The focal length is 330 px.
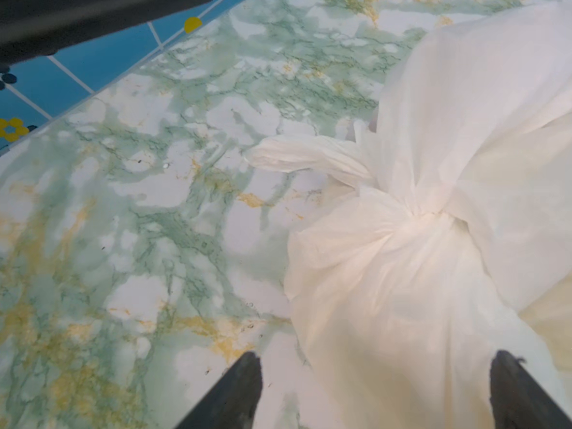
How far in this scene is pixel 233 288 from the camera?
0.895 feet

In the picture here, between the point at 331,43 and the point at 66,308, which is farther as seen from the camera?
the point at 331,43

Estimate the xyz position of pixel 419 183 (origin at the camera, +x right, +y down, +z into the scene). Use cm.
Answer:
(5.8, -1.2, 13.0)

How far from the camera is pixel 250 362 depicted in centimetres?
9.4

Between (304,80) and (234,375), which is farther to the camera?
(304,80)

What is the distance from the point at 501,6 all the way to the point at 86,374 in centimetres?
50.2

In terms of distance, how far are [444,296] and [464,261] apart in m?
0.016

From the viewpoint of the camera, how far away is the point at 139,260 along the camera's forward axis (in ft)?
1.031

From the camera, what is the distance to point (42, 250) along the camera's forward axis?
0.353m

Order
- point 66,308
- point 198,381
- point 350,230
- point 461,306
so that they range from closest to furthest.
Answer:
1. point 461,306
2. point 350,230
3. point 198,381
4. point 66,308

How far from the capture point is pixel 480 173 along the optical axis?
0.121 meters

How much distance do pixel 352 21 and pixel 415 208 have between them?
33.0 centimetres

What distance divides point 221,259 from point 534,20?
260 mm

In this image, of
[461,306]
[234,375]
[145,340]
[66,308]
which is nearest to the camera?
[234,375]

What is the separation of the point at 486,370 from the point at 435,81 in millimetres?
116

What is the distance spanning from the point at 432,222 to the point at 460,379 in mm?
55

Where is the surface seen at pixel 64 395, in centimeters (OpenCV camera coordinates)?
(-14.2, 11.3, 28.2)

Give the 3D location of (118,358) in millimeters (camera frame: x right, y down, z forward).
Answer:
(-111, 93, 280)

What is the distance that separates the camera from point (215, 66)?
1.346 ft

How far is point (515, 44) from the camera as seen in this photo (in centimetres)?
12.2

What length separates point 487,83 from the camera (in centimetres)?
12.2

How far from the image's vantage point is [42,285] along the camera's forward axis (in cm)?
33.4
